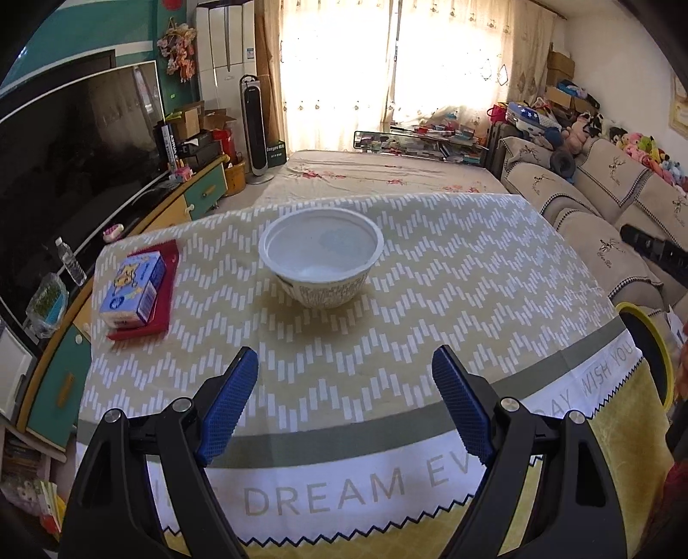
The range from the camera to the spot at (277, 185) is 159.6 cm.
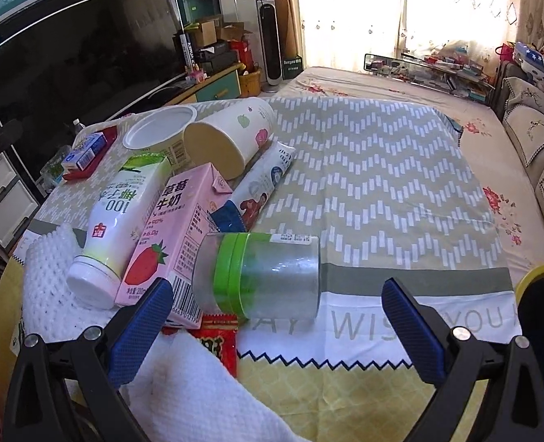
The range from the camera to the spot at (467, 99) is 151.5 cm.
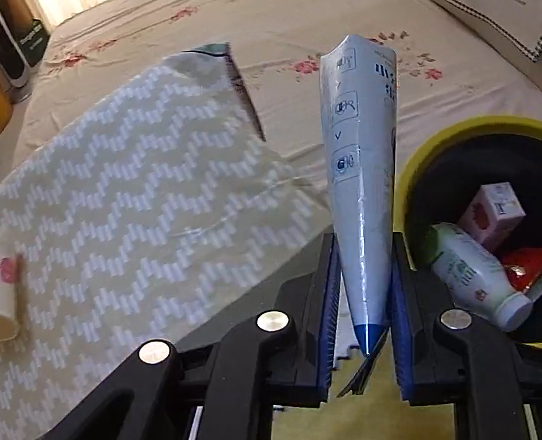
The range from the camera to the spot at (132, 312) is 26.2 cm.
